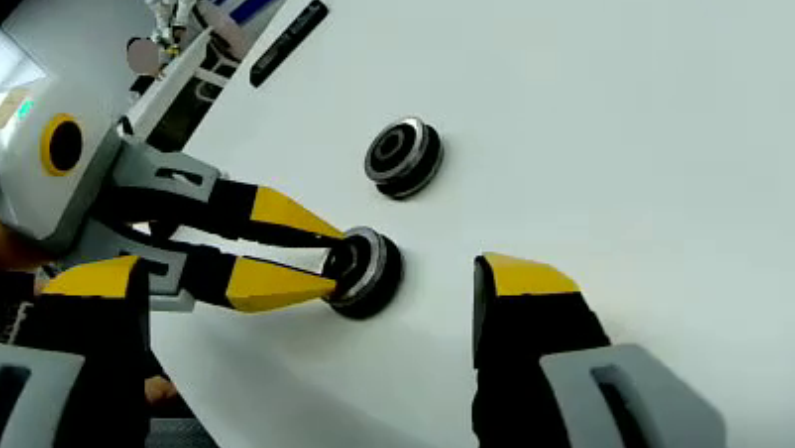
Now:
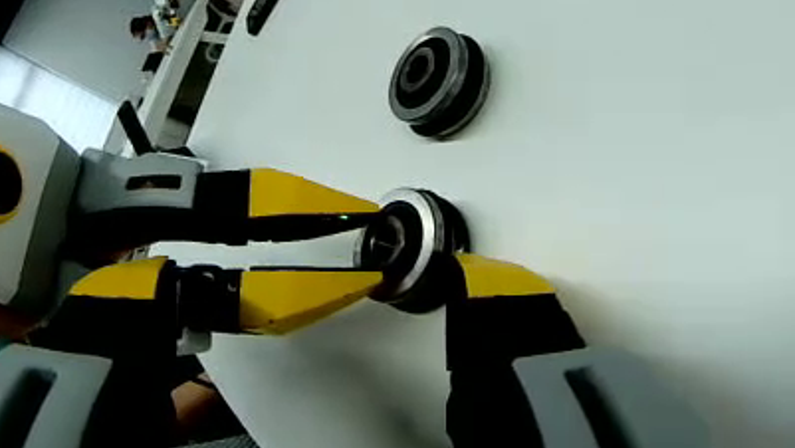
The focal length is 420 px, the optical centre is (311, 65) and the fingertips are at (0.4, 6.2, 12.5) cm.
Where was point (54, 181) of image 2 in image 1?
[100, 154]
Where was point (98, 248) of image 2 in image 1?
[120, 216]
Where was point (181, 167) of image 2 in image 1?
[203, 170]
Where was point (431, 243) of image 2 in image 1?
[374, 269]
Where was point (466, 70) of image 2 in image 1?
[424, 152]
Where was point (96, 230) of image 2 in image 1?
[121, 202]
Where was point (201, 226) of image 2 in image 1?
[206, 219]
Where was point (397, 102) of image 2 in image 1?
[370, 165]
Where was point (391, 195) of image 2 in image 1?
[353, 230]
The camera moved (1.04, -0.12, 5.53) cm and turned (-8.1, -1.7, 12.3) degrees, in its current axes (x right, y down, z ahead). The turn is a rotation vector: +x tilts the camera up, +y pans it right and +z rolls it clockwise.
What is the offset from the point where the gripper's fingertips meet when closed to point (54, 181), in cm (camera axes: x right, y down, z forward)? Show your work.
Same point in image 1: (100, 154)
Lens distortion: too large to triangulate
Depth ≈ 13.5 cm
Right of the camera ≈ -9.9 cm
Down from the camera ≈ 4.4 cm
Offset = (right, down, depth) - fingertips = (-9.9, 4.4, 13.5) - (0.4, 6.2, 12.5) = (-10.3, -1.8, 1.0) cm
Between the fingers? no
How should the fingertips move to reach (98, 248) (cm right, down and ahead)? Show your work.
Same point in image 1: (120, 216)
Lens distortion: too large to triangulate
Depth ≈ 14.8 cm
Right of the camera ≈ -9.0 cm
Down from the camera ≈ 7.7 cm
Offset = (right, down, depth) - fingertips = (-9.0, 7.7, 14.8) - (0.4, 6.2, 12.5) = (-9.4, 1.5, 2.3) cm
Between the fingers? no
